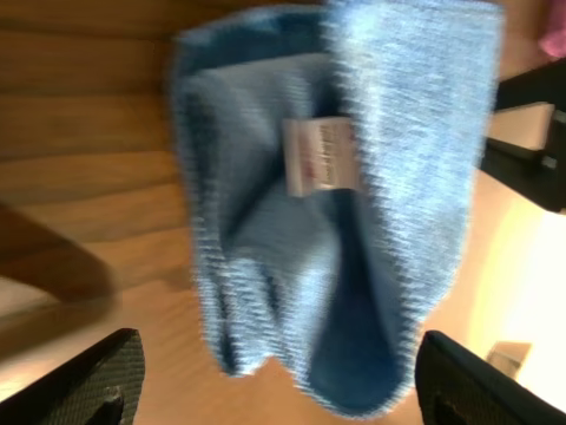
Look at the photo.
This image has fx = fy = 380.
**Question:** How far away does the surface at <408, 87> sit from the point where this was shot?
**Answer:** 127 millimeters

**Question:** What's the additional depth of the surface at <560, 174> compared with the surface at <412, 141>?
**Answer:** 43 millimeters

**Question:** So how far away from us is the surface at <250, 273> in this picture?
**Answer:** 97 millimeters

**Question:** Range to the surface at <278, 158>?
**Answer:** 99 millimeters

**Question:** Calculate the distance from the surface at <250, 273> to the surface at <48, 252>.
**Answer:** 47 millimeters

